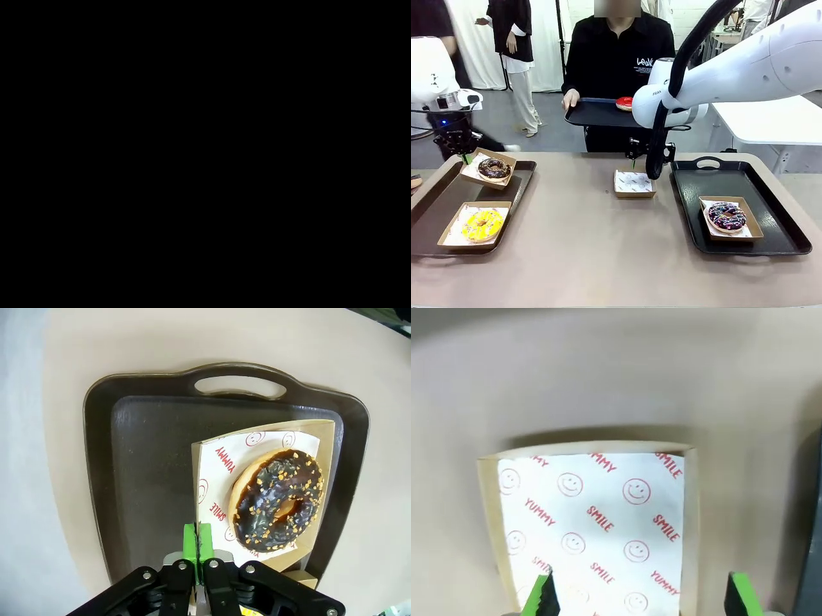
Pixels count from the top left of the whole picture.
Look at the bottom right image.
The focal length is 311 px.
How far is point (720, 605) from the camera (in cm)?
21.8
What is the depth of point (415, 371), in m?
0.193
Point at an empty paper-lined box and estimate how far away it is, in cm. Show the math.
Pixel: (596, 532)
Endpoints: (492, 545), (697, 545)
Span in the image = 697 - 492 = 205 px
Real span ~ 13.8 cm
Depth = focal length * real span / span in the image = 311 * 13.8 / 205 = 20.9 cm
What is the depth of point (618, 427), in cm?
18.8
